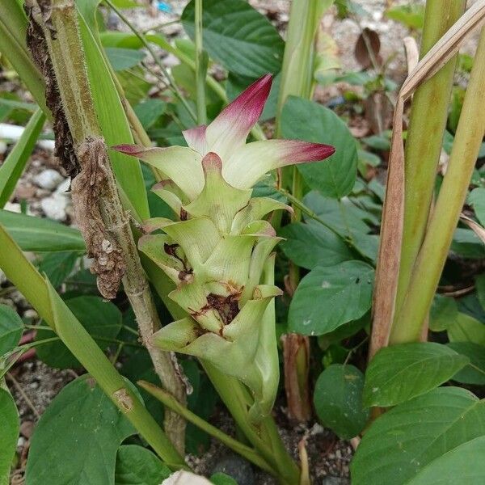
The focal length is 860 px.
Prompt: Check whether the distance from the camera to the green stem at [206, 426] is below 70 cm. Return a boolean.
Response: True

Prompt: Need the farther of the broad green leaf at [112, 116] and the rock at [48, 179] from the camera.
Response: rock

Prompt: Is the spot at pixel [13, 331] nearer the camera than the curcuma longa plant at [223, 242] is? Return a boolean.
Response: False

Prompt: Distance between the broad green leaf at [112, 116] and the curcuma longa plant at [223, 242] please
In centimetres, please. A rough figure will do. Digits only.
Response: 9

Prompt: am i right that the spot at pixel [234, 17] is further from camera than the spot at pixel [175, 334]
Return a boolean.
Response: True

